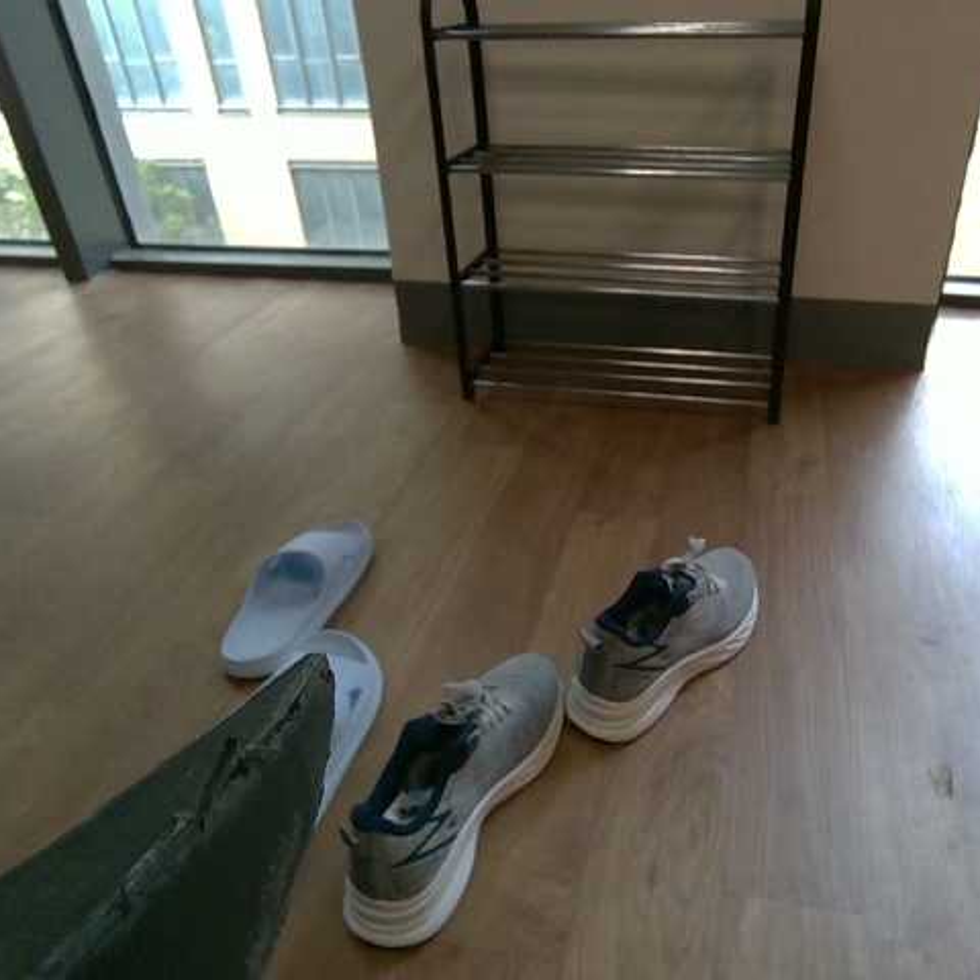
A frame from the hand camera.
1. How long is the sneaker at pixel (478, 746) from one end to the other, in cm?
26.0
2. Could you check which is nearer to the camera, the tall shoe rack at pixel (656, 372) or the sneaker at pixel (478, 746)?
sneaker
